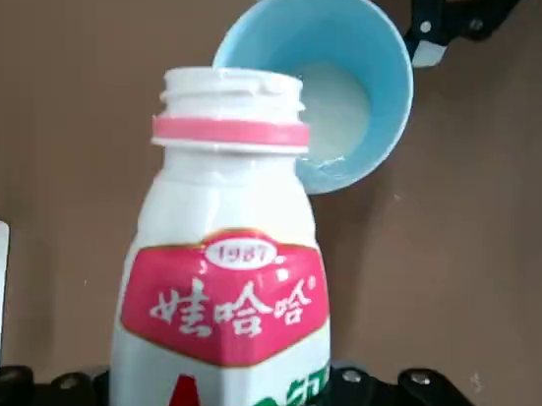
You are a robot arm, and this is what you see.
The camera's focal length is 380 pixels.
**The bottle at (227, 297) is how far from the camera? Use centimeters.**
approx. 7.6 centimeters

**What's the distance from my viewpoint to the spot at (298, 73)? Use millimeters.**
approx. 207 millimeters

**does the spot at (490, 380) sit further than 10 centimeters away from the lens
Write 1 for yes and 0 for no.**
1

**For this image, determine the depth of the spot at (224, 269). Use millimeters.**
approx. 77 millimeters

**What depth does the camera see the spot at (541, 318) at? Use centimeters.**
approx. 21.7 centimeters

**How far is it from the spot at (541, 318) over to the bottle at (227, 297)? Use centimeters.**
approx. 21.9 centimeters

